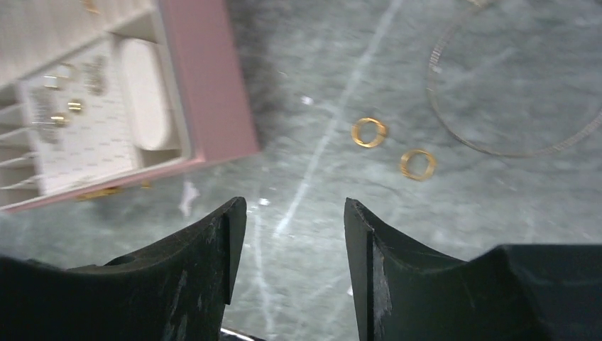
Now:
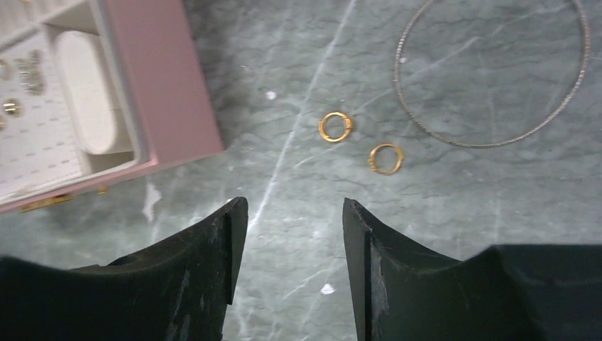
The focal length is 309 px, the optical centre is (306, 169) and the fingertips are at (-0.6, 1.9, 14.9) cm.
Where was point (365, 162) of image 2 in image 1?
[396, 167]
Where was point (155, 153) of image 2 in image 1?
[202, 151]
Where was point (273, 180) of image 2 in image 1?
[305, 181]
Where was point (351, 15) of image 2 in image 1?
[388, 26]
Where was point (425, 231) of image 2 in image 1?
[454, 237]
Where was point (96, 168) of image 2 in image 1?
[148, 163]
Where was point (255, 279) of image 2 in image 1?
[284, 277]
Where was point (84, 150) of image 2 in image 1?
[137, 146]
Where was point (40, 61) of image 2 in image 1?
[102, 65]
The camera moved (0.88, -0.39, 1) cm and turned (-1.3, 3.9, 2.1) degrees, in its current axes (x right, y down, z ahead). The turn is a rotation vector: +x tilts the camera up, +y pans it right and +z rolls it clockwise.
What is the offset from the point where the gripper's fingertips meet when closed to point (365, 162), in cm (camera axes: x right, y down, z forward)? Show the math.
In image 1: (396, 167)
Lens distortion: small
Without the rotation = (396, 167) rotated by (1.3, -3.9, -2.1) degrees = (373, 157)
Shift in x = 373 - 365 = 8 px, too small to triangulate
Depth by eye ~ 22.4 cm
Right of the camera = (x - centre x) * depth / focal length = (365 - 306) * 22.4 / 309 = 4.3 cm
Down from the camera = (y - centre y) * depth / focal length = (162 - 169) * 22.4 / 309 = -0.5 cm
Offset = (right, down, depth) - fingertips = (4.3, -0.5, 22.4) - (-0.6, 1.9, 14.9) = (4.9, -2.4, 7.5) cm
Between the fingers? no
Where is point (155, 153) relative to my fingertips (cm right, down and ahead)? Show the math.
In image 1: (202, 151)
Lens distortion: small
Without the rotation = (202, 151) rotated by (1.3, -3.9, -2.1) degrees = (177, 148)
Shift in x = 177 - 155 = 22 px
Pixels from centre = 177 - 306 = -129 px
Depth = (focal length * move right - pixels from centre * move ahead) / shift = (309 * 0.88 - (-129) * 1) / 22 = (271.92 - (-129)) / 22 = 400.92 / 22 = 18.2 cm
Right of the camera = (x - centre x) * depth / focal length = (155 - 306) * 18.2 / 309 = -8.9 cm
Down from the camera = (y - centre y) * depth / focal length = (153 - 169) * 18.2 / 309 = -0.9 cm
Offset = (right, down, depth) - fingertips = (-8.9, -0.9, 18.2) - (-0.6, 1.9, 14.9) = (-8.3, -2.8, 3.3) cm
Between the fingers? no
